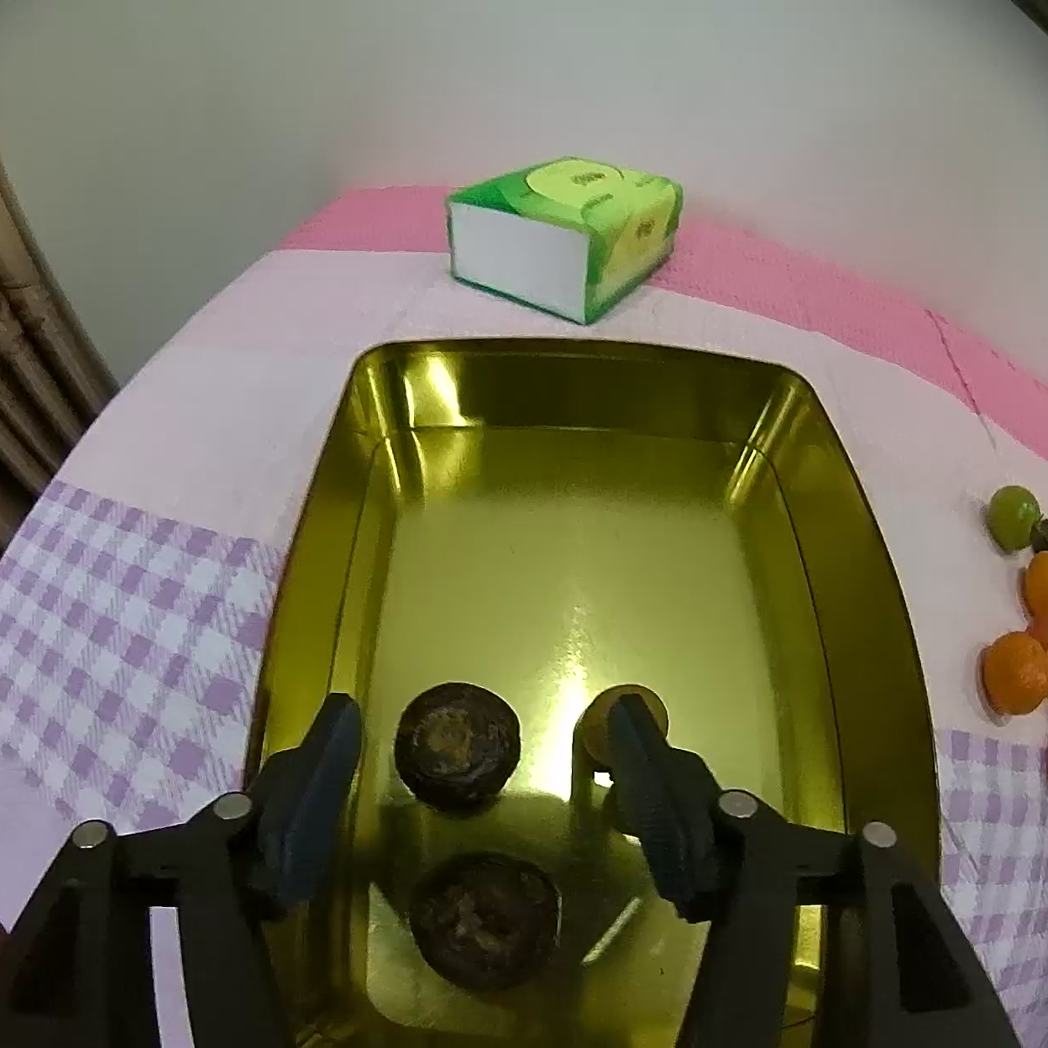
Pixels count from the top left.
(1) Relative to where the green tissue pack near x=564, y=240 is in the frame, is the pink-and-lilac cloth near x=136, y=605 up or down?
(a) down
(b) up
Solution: a
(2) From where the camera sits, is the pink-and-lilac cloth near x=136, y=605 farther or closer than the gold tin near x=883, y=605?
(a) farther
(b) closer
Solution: a
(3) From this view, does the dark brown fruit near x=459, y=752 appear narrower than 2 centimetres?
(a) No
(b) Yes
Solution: a
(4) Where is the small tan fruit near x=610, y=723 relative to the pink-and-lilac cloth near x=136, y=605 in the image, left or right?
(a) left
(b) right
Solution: b
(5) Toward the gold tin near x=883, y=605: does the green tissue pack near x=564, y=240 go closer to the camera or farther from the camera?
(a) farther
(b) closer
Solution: b
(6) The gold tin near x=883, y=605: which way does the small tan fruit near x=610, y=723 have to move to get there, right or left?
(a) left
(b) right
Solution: b
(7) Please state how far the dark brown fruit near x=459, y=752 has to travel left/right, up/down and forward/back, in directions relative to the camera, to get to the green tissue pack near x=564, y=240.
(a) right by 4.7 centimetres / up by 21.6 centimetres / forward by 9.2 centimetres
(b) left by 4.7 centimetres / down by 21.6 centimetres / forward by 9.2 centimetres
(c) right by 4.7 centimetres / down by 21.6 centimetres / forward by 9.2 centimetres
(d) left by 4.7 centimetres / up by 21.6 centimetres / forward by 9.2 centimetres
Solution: a
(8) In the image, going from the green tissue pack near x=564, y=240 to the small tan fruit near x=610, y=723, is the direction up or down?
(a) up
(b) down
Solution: b
